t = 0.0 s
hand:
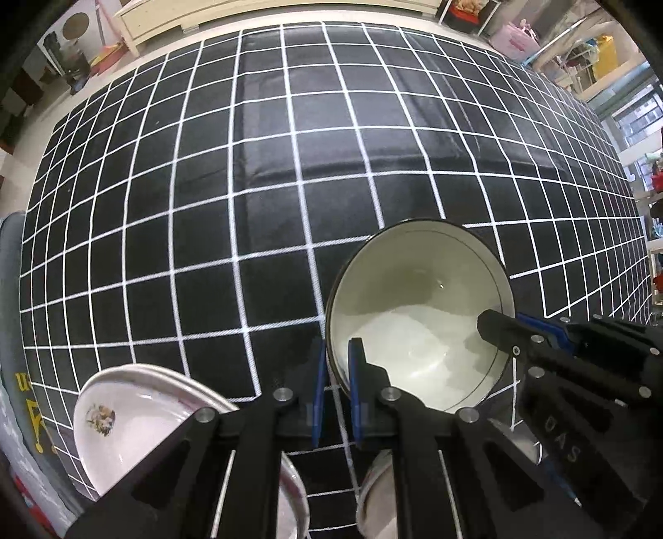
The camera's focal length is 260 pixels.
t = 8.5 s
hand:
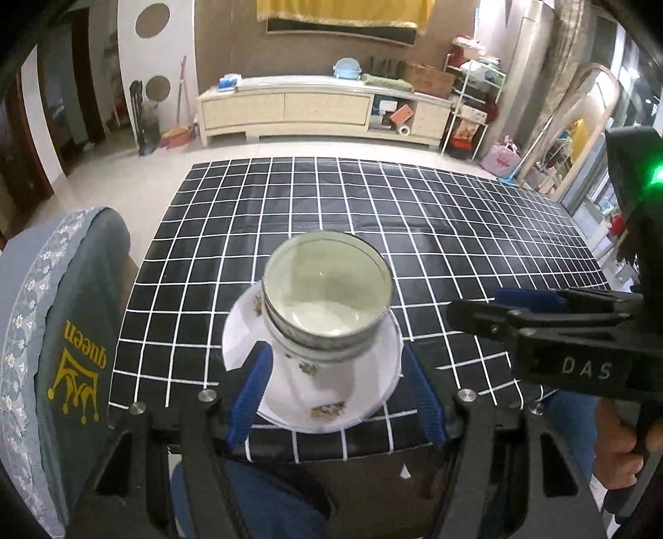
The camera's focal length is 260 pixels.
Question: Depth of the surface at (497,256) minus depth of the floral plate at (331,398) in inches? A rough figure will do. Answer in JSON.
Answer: {"value_in": 7}

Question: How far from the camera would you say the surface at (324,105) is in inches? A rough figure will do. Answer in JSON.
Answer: {"value_in": 54}

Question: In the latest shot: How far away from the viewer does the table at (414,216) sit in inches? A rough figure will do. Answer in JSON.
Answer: {"value_in": 18}

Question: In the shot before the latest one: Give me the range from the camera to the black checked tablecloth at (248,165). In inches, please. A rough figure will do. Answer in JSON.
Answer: {"value_in": 7}

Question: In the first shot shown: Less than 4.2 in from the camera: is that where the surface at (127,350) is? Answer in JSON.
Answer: {"value": false}

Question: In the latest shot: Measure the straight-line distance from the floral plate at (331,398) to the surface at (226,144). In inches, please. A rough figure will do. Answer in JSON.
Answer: {"value_in": 71}

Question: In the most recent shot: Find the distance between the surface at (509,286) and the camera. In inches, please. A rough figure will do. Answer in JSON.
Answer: {"value_in": 15}

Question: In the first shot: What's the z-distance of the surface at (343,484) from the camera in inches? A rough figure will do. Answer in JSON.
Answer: {"value_in": 6}

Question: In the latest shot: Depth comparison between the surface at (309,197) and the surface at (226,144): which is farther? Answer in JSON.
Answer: {"value": "surface at (226,144)"}

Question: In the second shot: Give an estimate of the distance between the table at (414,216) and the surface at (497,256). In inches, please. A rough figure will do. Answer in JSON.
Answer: {"value_in": 7}

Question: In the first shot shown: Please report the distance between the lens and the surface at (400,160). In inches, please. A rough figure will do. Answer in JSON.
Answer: {"value_in": 7}

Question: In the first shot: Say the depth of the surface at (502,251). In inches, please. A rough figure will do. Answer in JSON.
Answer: {"value_in": 7}

